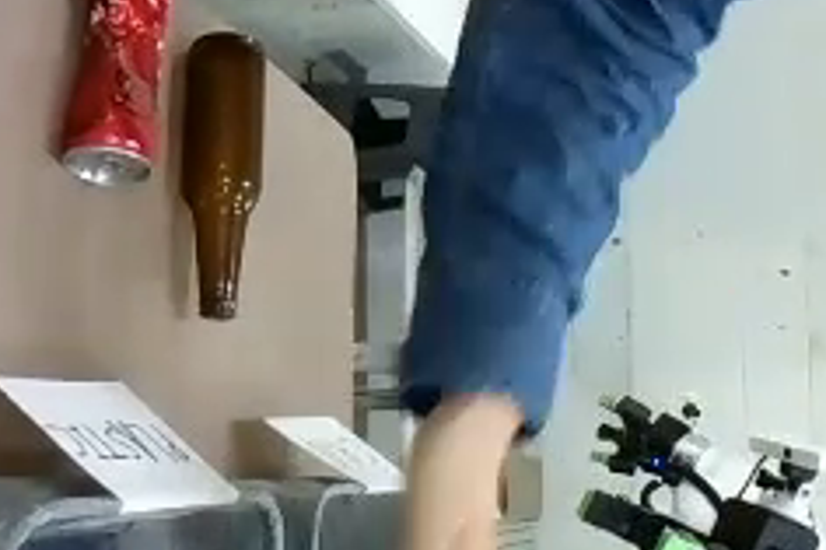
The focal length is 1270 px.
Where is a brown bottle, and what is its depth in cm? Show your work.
Pixel: (225, 138)
Endpoints: (214, 317), (228, 34)
Apparent span = sqrt((228 - 214)**2 + (317 - 34)**2) = 283 px
Actual span ~ 19.7 cm
Distance = focal length * actual span / apparent span = 1270 * 19.7 / 283 = 88.4 cm
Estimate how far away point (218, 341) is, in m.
0.902
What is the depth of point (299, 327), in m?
1.054
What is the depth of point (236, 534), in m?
0.739
